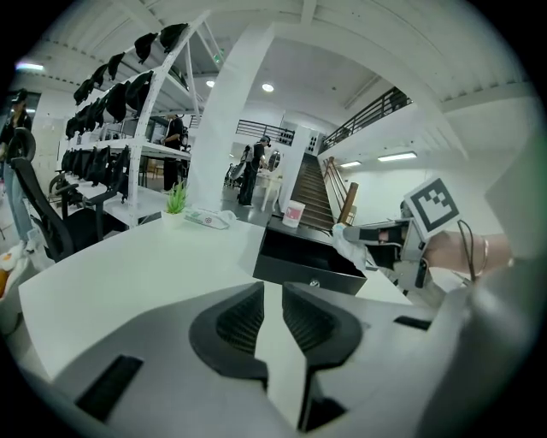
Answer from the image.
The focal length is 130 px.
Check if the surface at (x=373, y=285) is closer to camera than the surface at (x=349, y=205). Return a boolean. True
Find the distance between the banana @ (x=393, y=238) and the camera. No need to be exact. There isn't a banana in this view.
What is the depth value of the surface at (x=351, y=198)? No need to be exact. 9 ft
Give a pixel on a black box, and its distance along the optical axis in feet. (x=301, y=255), 1 ft
